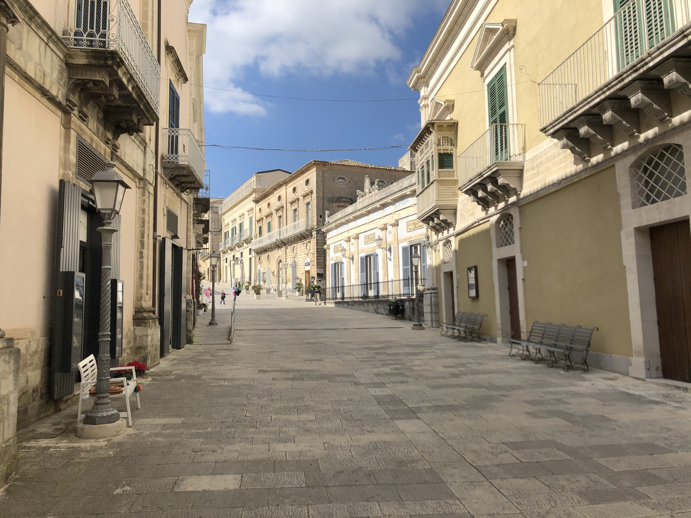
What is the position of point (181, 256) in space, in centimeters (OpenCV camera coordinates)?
(-453, -8, 1369)

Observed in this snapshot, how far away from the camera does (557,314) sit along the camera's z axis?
10.1m

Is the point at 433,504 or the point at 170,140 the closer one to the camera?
the point at 433,504

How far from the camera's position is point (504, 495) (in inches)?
141

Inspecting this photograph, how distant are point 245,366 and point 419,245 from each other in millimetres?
14738

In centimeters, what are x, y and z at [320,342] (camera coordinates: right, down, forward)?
(-70, 231, 1368)

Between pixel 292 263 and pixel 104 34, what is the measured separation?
117ft

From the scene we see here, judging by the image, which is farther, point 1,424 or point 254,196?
point 254,196

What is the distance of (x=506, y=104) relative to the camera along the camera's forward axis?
1211 centimetres

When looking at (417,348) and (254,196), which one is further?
(254,196)

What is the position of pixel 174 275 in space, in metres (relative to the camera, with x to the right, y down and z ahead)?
(-4.60, 0.43, 13.28)

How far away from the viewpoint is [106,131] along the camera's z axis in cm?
792

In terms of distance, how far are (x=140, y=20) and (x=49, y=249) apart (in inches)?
249

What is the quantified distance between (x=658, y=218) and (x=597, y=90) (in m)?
2.08

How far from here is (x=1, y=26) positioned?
442 centimetres

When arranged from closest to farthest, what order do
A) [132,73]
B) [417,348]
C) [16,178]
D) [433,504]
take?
[433,504] → [16,178] → [132,73] → [417,348]

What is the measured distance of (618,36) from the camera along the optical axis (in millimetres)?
7746

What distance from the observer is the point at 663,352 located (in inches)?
293

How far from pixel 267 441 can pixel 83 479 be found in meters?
1.66

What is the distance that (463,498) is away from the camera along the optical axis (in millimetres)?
3553

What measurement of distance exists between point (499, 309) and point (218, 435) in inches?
372

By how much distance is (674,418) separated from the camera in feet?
18.1

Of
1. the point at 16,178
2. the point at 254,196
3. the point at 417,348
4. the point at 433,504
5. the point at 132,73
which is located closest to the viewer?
the point at 433,504
